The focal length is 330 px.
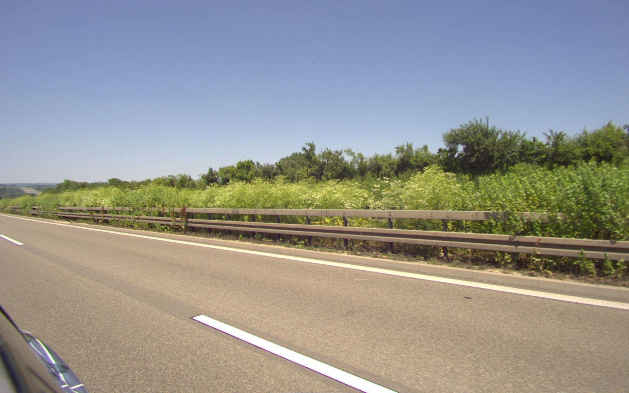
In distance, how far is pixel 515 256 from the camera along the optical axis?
6027mm

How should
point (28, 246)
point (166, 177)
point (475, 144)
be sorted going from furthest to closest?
point (166, 177) > point (475, 144) > point (28, 246)

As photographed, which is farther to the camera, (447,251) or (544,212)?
(447,251)

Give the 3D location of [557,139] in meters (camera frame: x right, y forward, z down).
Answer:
(19.24, 25.41, -4.27)

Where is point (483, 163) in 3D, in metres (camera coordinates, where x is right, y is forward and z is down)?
(16.21, 30.55, -2.86)

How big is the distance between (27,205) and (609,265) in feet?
160

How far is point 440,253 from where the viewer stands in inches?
281

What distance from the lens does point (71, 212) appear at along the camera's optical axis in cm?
2633

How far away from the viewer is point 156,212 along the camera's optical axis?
15.7m

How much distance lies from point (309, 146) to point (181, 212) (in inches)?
1234

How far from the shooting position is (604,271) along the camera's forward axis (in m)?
5.81

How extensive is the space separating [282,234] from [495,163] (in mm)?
26560

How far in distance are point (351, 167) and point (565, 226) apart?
115 feet

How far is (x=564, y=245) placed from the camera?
18.2ft

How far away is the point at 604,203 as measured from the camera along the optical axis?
516 centimetres

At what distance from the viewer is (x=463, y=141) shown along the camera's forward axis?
2983 centimetres

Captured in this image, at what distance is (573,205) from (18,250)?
15175 millimetres

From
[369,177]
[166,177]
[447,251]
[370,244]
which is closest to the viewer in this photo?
[447,251]

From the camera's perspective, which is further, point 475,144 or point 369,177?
point 369,177

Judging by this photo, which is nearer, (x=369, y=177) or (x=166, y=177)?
(x=369, y=177)

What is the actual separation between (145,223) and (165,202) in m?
2.26

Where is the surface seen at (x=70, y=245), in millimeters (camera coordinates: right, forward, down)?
(-8777, 12003, 1785)

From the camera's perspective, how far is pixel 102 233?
1663 centimetres
